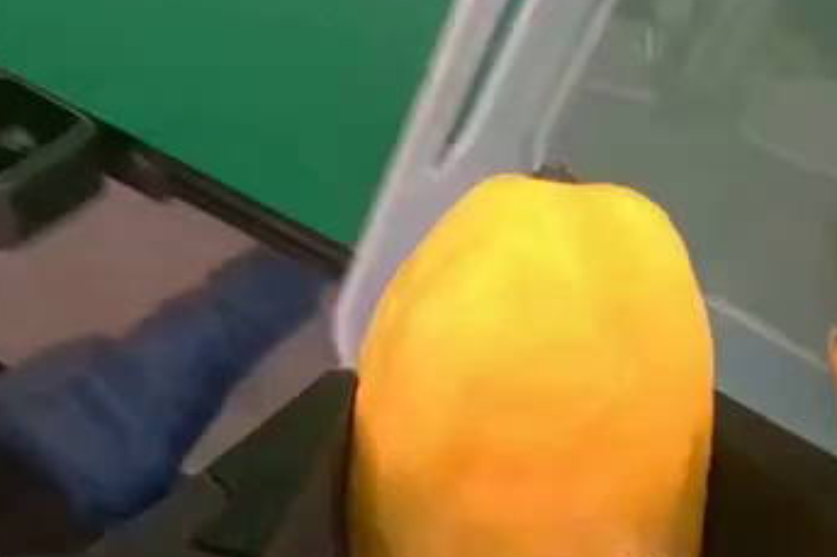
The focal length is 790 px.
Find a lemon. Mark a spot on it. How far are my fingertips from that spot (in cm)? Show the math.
Where the fingertips would meet: at (535, 409), depth ≈ 10.9 cm
Lemon: at (526, 429), depth ≈ 8.5 cm
Ahead = object depth − fingertip depth = 8.5 − 10.9 = -2.4 cm
Right of the fingertips ≈ -0.3 cm
Down from the fingertips ≈ -0.2 cm
Distance = √(ahead² + right² + down²) = √((-2.4)² + (-0.3)² + (-0.2)²) = 2.4 cm
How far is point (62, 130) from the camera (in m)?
0.244
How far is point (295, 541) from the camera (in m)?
0.067
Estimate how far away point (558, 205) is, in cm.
9.1
